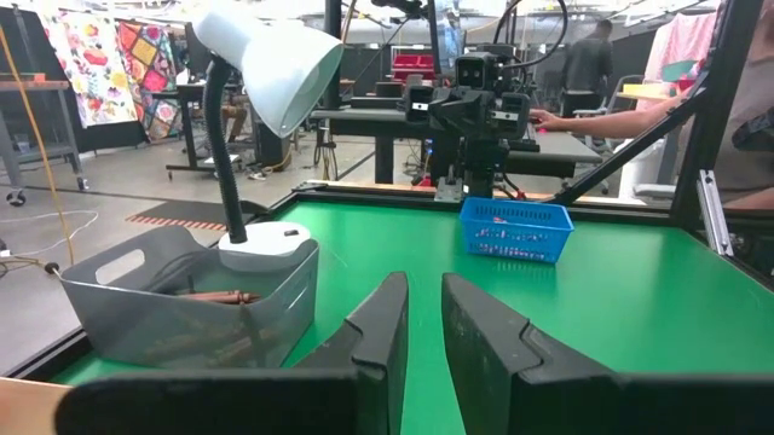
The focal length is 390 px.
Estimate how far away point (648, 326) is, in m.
0.408
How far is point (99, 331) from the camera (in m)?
0.333
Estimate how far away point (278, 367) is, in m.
0.341
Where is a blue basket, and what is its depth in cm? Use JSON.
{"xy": [514, 228], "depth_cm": 53.8}
